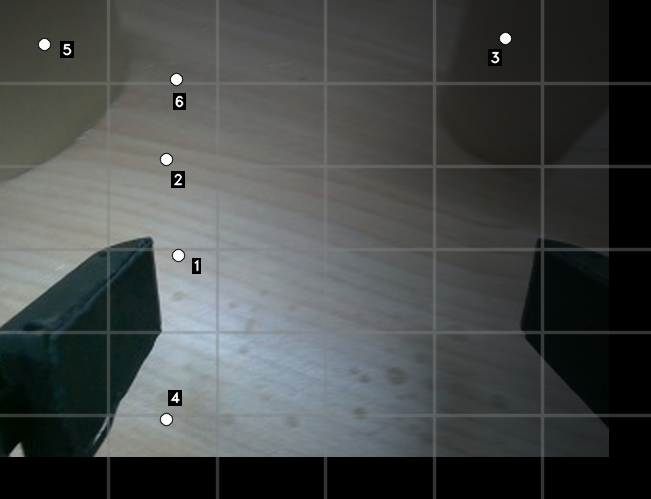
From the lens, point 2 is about 158 millimetres away.
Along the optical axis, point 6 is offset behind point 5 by 48 millimetres.
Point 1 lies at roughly 137 millimetres from the camera.
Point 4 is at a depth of 111 millimetres.
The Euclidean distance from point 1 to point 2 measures 43 millimetres.
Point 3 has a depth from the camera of 123 millimetres.
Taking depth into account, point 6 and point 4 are 140 millimetres apart.
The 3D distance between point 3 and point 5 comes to 146 millimetres.
